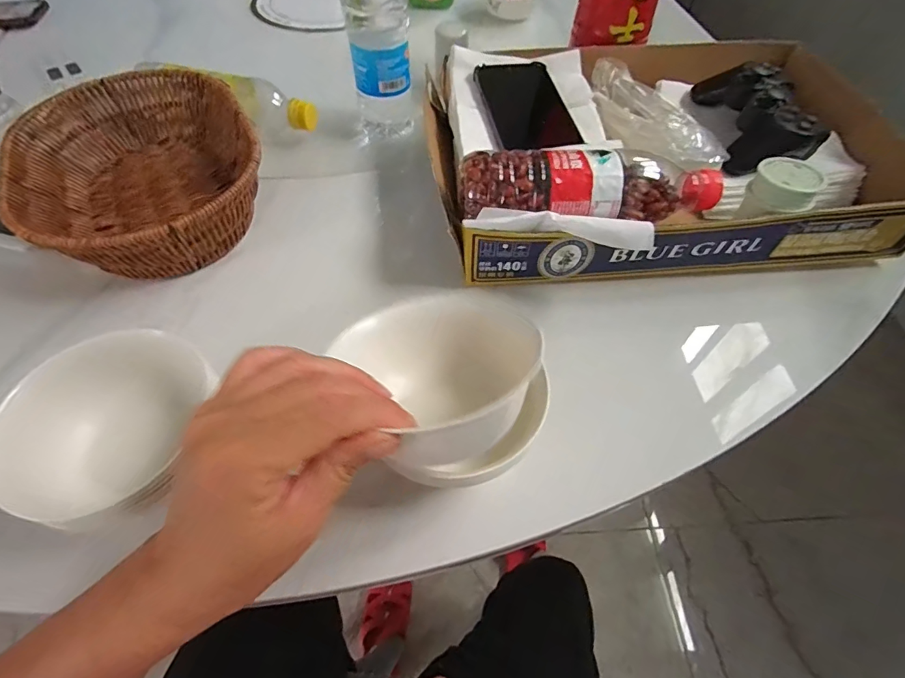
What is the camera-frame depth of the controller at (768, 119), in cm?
45.3
